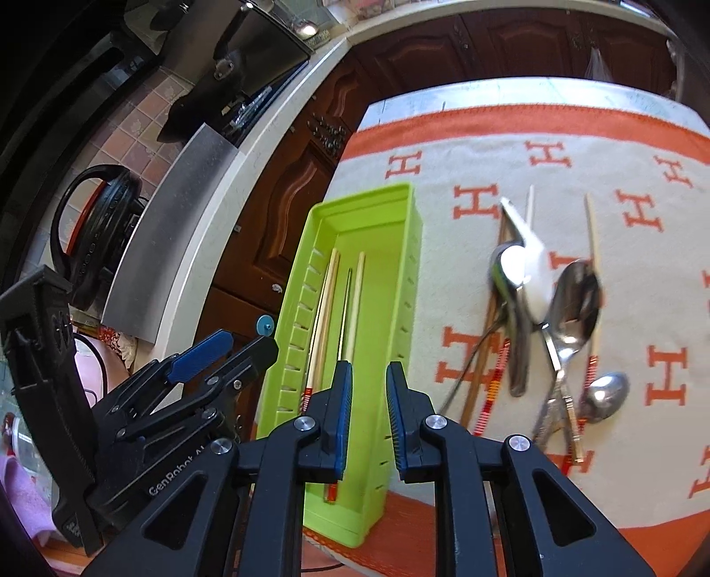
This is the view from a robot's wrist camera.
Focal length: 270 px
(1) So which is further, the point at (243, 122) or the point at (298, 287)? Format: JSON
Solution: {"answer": "point at (243, 122)"}
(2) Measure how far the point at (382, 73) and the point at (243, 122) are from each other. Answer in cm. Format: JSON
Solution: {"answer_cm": 49.9}
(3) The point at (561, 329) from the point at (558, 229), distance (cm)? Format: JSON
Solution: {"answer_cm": 9.6}
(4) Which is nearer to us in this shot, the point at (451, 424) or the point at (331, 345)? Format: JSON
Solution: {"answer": "point at (451, 424)"}
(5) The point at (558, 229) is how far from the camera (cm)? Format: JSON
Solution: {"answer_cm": 18.8}
